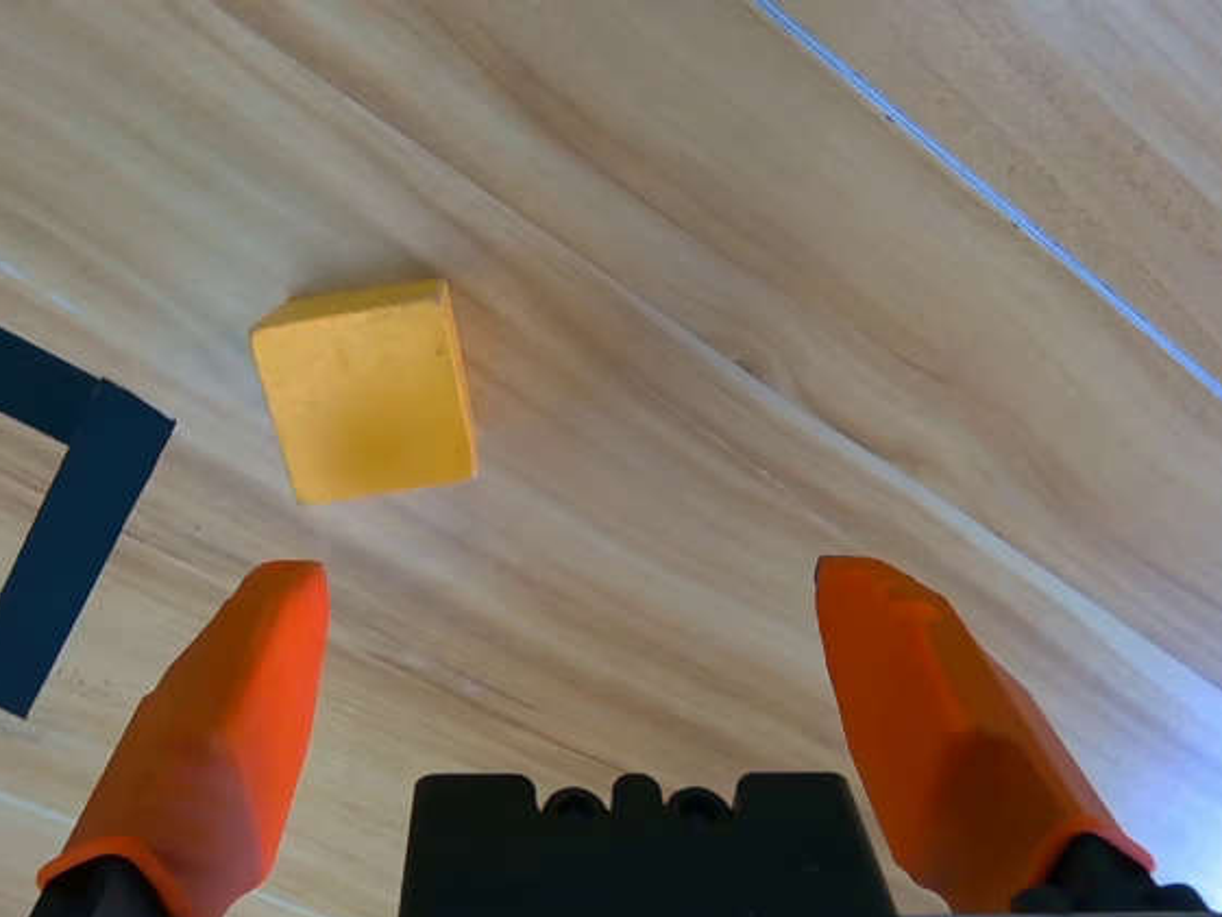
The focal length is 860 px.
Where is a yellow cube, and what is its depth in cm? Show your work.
Pixel: (358, 364)
Opposite edges: (268, 407), (463, 376)
Apparent size = sqrt((463 - 268)^2 + (407 - 376)^2) = 197 px
Physical size: about 4.0 cm
Depth = focal length * physical size / apparent size = 860 * 4.0 / 197 = 17.5 cm
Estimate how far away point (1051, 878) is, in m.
0.09
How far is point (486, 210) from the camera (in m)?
0.20
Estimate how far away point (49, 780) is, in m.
0.25
